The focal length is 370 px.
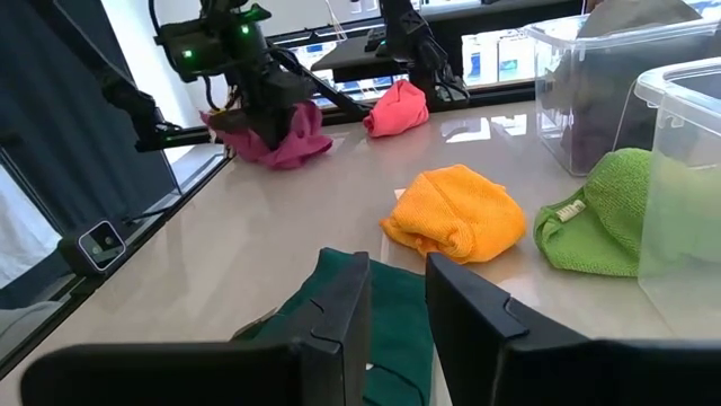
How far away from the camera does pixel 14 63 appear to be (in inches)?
70.75

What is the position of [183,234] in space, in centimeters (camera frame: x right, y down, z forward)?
(-23.2, 3.8, 46.8)

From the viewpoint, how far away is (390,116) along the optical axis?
2.098ft

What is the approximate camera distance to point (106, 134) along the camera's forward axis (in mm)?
2237

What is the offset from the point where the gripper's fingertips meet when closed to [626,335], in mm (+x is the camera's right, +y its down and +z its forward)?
(163, 68, 129)

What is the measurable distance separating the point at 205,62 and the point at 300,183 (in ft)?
0.681

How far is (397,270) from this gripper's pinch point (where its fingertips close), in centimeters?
18.4

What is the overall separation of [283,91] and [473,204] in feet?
1.058

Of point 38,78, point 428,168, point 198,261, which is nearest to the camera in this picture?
point 198,261

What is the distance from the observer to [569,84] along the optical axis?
0.374 metres

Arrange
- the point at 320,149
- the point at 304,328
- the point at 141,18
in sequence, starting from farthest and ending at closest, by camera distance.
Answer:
the point at 141,18 > the point at 320,149 > the point at 304,328

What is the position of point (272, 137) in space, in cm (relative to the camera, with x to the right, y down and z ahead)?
(-14.2, -10.5, 56.8)

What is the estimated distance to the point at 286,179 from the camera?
56.4cm

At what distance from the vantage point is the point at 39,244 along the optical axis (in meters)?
1.892

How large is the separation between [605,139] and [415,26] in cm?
38.3

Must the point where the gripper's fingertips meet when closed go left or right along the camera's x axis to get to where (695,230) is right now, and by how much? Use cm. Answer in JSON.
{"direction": "right", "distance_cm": 17.3}

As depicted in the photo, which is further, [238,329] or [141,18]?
[141,18]

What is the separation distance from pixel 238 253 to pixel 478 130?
16.94 inches

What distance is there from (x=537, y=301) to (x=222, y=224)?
0.374 metres

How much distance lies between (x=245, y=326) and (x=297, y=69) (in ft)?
1.872

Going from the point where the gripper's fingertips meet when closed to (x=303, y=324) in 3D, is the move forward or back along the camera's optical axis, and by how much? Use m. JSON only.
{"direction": "back", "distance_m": 0.046}

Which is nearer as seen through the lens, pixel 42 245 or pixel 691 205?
pixel 691 205

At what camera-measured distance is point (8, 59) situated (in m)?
1.778

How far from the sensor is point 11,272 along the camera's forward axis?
5.861 ft

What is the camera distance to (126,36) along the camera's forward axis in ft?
8.902

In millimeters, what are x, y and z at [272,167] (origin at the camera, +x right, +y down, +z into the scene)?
(-155, -63, 623)
